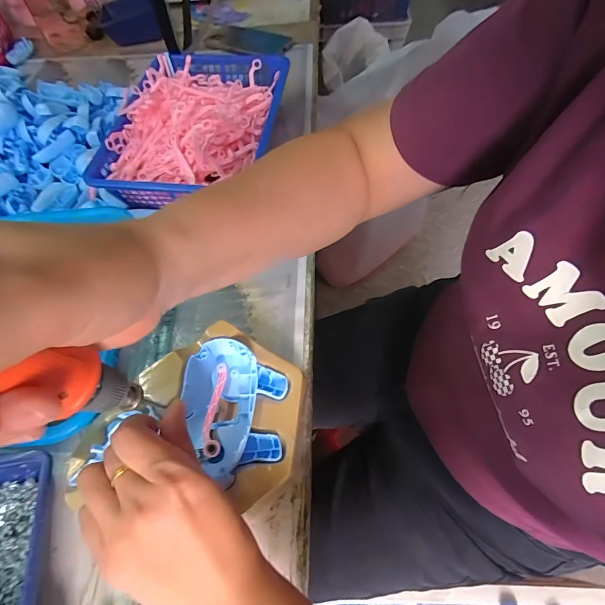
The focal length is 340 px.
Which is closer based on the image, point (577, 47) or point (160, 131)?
point (577, 47)

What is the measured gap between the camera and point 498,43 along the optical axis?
0.218 metres

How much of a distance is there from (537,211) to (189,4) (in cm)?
87.4

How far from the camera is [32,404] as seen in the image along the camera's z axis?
106 millimetres

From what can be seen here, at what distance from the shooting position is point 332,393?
0.490m

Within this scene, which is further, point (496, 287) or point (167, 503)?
point (496, 287)

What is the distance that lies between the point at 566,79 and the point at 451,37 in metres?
0.712

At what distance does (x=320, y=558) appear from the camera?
14.42 inches

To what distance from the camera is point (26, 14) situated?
772 millimetres

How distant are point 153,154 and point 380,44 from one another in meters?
1.076

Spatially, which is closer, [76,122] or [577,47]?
[577,47]

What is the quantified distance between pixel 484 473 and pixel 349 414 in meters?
0.200

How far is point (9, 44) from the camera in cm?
73.0

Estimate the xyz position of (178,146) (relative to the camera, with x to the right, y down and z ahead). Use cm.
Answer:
(-15.8, -19.3, 44.3)

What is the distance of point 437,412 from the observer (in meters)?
0.337

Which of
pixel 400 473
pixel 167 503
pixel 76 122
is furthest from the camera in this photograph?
pixel 76 122

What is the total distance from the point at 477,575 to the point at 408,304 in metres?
0.333

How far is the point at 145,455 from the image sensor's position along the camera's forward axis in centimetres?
18.0

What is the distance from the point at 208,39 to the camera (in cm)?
70.8

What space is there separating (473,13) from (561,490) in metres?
0.909

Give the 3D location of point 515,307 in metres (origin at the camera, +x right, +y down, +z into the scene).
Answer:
(0.126, 0.005, 0.211)

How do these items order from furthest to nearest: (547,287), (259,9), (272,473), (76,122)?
(259,9)
(76,122)
(272,473)
(547,287)

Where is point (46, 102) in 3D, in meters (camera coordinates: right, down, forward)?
(-0.398, -0.306, 0.541)
